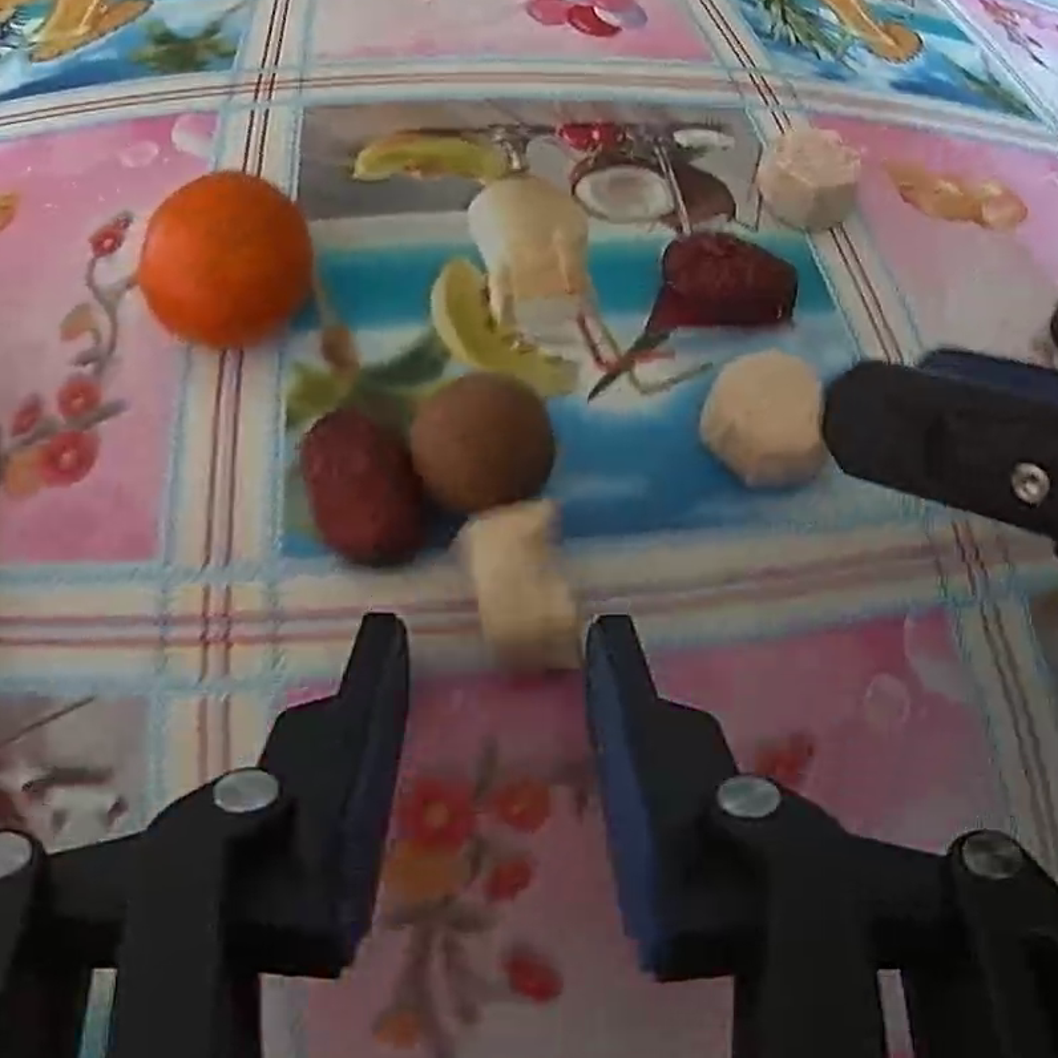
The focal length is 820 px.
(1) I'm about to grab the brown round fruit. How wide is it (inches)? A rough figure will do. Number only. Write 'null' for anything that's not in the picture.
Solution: 1
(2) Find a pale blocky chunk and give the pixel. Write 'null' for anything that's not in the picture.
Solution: [521, 581]
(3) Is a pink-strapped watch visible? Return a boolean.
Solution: false
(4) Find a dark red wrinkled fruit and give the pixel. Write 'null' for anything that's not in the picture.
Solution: [723, 282]
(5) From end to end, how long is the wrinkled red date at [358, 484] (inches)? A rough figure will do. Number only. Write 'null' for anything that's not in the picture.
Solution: 1
